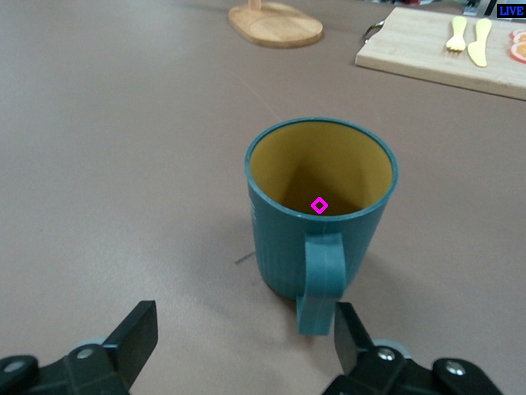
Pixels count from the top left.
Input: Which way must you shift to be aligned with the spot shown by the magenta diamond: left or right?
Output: right
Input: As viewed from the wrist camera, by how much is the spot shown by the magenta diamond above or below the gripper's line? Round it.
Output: 5 centimetres up.
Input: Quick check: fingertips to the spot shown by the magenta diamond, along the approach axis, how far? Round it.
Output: Something like 9 centimetres.
